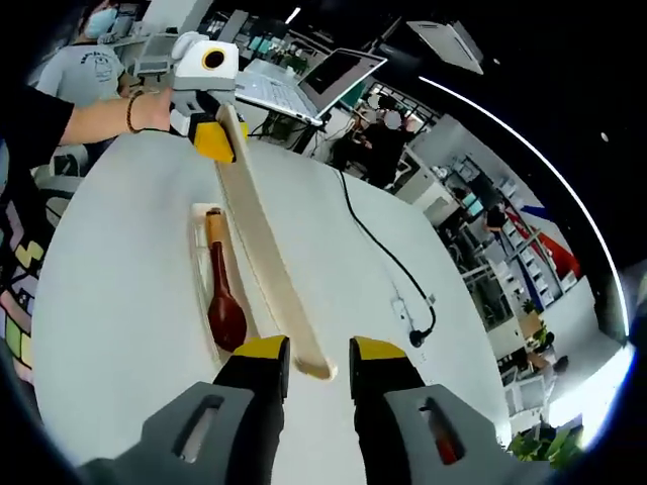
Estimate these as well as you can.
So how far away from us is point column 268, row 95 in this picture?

approximately 17.2 inches

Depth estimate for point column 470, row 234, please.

approximately 132.8 inches

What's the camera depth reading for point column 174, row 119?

approximately 5.8 inches

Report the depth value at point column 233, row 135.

approximately 5.9 inches

